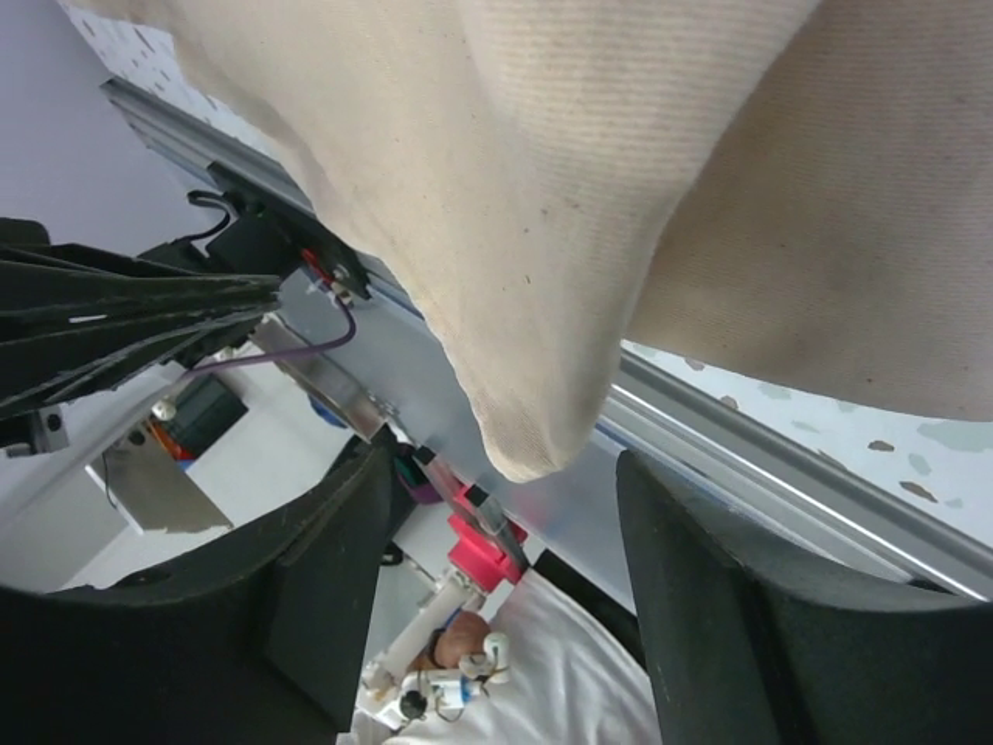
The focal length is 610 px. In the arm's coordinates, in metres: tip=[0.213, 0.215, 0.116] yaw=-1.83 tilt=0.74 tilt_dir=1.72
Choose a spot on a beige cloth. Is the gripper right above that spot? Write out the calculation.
Beige cloth: pixel (553, 166)
Going straight down, the gripper lands at: (519, 437)
Error right in the picture ~ 0.007 m
Error up in the picture ~ 0.100 m
Picture right, in the arm's axes = (cos(yaw), sin(yaw)) = (cos(-1.83), sin(-1.83)) = (-0.256, -0.967)
Picture up, in the arm's axes = (-sin(yaw), cos(yaw)) = (0.967, -0.256)
Move = error right * picture right + error up * picture up = 0.007 * (-0.256, -0.967) + 0.100 * (0.967, -0.256) = (0.095, -0.032) m
Target = tip + move = (0.213, 0.215) + (0.095, -0.032) = (0.308, 0.183) m
Distance to move = sqrt(0.095**2 + (-0.032)**2) = 0.100 m
Lined up (within 0.02 m)? 0.100 >= 0.02, so no
